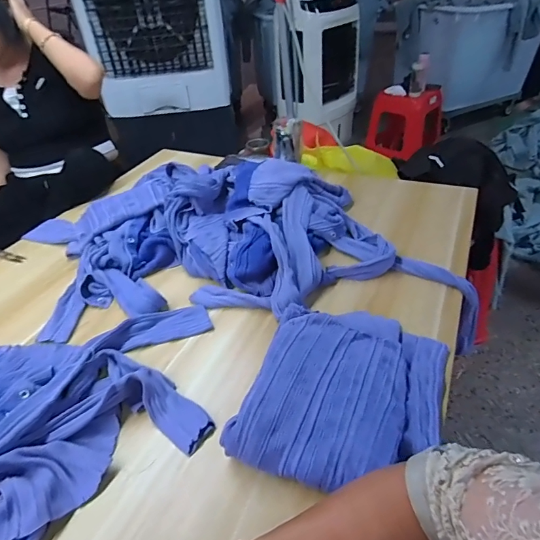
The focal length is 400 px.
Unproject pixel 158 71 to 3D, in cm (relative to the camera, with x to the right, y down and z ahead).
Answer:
(-62.8, -111.8, 223.7)

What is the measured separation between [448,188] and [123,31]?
197.7 centimetres

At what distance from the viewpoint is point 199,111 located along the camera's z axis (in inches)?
93.44

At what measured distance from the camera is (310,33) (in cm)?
213.9

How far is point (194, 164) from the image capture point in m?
1.29

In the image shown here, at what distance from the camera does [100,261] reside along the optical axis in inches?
32.15

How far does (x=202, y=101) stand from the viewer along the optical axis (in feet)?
7.62

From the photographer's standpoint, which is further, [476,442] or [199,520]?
[476,442]

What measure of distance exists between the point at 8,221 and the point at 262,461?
1093 mm

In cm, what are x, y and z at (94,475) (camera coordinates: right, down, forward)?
(-22.3, 26.1, 50.4)

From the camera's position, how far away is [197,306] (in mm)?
737

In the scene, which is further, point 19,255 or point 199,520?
point 19,255

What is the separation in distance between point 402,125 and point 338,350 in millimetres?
1990

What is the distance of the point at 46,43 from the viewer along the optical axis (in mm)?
1064

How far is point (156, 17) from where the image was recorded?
2.08m

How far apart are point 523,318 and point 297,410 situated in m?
1.42

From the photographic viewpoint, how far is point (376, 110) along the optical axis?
95.28 inches

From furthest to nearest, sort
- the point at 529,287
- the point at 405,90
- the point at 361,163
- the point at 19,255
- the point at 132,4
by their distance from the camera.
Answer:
the point at 405,90, the point at 132,4, the point at 529,287, the point at 361,163, the point at 19,255

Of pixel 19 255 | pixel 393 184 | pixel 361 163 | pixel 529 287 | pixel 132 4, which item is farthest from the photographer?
pixel 132 4

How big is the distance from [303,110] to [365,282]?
1974 millimetres

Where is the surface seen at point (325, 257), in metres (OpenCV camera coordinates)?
(0.118, -0.026, 0.848)

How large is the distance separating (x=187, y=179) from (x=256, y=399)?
1.737 ft

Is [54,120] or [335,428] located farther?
[54,120]
